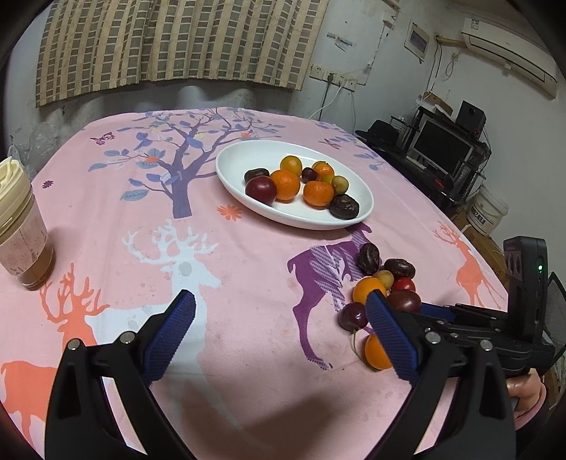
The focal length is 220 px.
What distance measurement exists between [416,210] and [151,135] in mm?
599

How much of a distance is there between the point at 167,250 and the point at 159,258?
0.046 ft

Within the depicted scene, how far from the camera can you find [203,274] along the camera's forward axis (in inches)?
7.73

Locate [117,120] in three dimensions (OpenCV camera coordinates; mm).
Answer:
(-450, -311, 418)

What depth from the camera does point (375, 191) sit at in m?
0.42

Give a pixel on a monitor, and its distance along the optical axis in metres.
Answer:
(442,145), 1.106 metres

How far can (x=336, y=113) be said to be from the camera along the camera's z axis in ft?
3.94

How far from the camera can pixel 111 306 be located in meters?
0.14

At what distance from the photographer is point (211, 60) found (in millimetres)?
697

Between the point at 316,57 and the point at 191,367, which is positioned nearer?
the point at 191,367

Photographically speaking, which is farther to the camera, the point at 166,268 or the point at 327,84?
the point at 327,84

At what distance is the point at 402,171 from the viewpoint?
1068 mm

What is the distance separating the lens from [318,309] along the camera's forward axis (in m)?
0.20

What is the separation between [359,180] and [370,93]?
1.23 m

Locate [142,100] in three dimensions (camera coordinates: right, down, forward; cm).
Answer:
(-66.4, -63.6, 74.6)

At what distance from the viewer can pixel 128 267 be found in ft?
0.57

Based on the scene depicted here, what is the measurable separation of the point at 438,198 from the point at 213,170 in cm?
108.8

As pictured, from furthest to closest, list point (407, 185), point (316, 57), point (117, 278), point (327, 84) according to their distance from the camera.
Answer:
point (327, 84) > point (316, 57) > point (407, 185) > point (117, 278)
